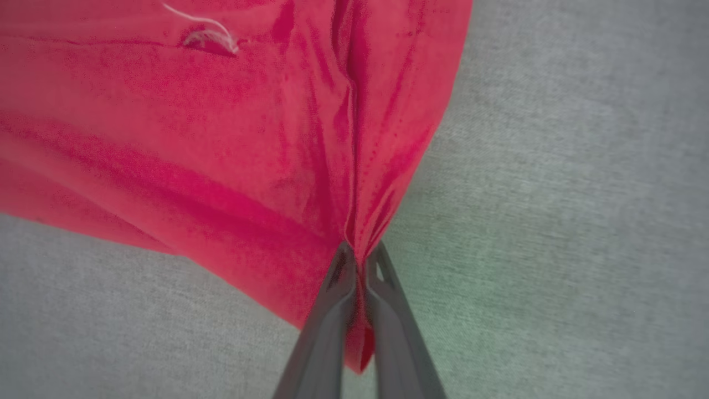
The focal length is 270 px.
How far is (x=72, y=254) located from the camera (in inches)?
5.17

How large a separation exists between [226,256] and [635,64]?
183mm

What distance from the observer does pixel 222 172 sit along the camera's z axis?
11.3 centimetres

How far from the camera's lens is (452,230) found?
11.2cm

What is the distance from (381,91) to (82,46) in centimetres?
13.6

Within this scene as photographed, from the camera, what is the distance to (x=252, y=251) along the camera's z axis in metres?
0.112

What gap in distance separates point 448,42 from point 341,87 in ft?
0.141

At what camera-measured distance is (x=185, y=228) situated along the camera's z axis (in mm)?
114

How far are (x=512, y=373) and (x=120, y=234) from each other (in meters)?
0.184

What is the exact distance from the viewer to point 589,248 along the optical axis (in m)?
0.108

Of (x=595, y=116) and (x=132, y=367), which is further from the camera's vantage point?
(x=132, y=367)

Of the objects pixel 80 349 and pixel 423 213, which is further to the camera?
pixel 80 349

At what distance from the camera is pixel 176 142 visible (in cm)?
11.3

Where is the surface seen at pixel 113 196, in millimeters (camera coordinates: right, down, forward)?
(-105, 0, 116)

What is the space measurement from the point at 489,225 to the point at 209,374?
149 mm

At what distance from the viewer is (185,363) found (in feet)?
0.434

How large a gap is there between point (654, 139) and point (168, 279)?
218 millimetres

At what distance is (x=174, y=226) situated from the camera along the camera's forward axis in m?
0.114

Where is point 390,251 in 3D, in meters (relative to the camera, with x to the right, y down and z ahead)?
(0.015, 0.023, 0.114)

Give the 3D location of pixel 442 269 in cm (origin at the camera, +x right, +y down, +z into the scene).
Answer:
(3.6, 3.0, 11.3)

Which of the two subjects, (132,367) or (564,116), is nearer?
(564,116)
